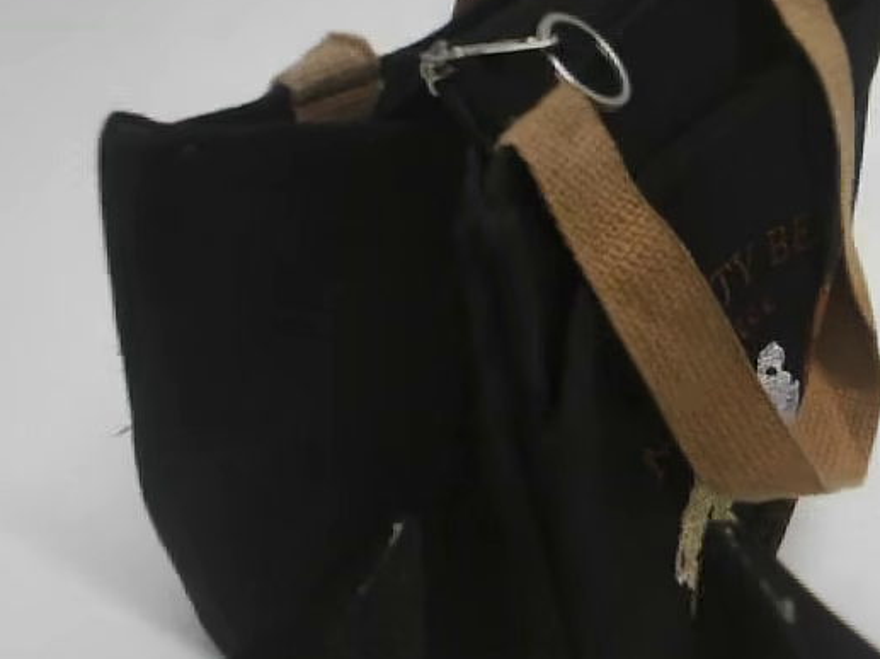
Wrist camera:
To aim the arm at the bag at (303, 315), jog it 2.1 inches left and 0.8 inches up.
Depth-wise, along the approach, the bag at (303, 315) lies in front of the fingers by 2.5 inches.
